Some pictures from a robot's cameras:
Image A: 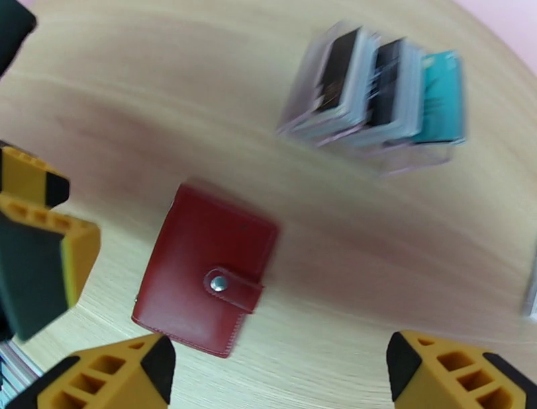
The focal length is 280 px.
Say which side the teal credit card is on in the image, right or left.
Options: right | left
right
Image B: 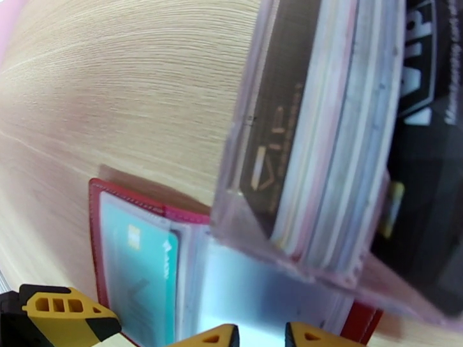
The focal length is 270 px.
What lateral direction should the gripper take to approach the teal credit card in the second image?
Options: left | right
left
